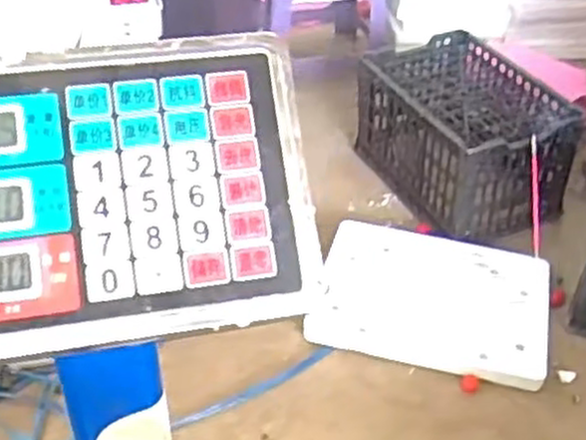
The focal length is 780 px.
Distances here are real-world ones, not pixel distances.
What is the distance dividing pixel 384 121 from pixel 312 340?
45.8 centimetres

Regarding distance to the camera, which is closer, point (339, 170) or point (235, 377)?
point (235, 377)

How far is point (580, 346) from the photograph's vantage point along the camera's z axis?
111.3 centimetres

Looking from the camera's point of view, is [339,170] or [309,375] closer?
[309,375]

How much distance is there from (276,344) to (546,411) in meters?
0.386

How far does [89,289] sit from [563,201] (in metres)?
1.144

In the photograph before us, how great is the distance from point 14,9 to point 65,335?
785 mm

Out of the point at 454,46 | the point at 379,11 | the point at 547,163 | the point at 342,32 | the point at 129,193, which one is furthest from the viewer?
the point at 342,32

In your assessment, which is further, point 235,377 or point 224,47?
point 235,377

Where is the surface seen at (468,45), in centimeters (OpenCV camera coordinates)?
(32.5, -32.3, 144.4)

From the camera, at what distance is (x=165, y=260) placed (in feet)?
1.253

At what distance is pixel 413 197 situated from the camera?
4.493 ft

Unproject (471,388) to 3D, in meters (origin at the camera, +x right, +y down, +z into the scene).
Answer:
(0.247, 0.233, 1.080)

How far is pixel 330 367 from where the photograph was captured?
1107 millimetres

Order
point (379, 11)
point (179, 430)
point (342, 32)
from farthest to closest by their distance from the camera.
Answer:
point (342, 32) → point (379, 11) → point (179, 430)

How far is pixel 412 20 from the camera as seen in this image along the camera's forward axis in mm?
1649

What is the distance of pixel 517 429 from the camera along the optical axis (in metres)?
1.042

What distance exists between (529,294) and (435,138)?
0.288 meters

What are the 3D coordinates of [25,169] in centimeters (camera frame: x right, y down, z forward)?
(-12.9, -2.5, 38.0)

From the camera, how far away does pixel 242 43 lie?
410 millimetres

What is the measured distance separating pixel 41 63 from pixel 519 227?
105.5 cm

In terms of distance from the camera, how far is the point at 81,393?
47.3 cm

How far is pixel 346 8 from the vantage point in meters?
1.834
